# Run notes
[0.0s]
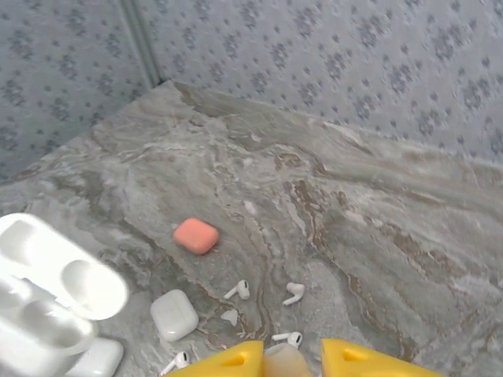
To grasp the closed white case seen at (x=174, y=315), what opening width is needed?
The closed white case seen at (x=174, y=315) has a width of 4.6 cm.
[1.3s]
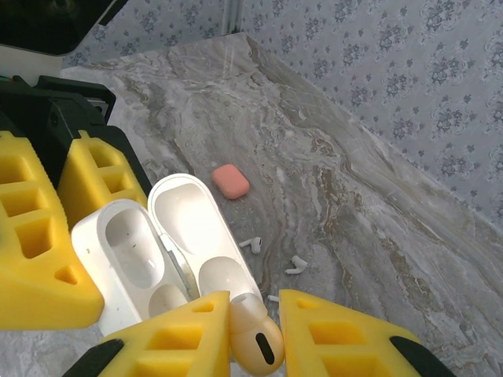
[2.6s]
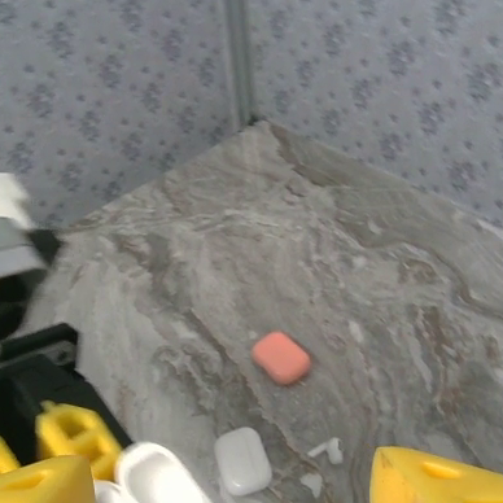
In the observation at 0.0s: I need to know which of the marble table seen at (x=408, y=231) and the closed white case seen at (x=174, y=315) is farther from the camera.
Measured from the camera, the farther of the marble table seen at (x=408, y=231) and the closed white case seen at (x=174, y=315) is the marble table.
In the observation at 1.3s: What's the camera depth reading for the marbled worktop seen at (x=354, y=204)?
The marbled worktop seen at (x=354, y=204) has a depth from the camera of 51.3 cm.
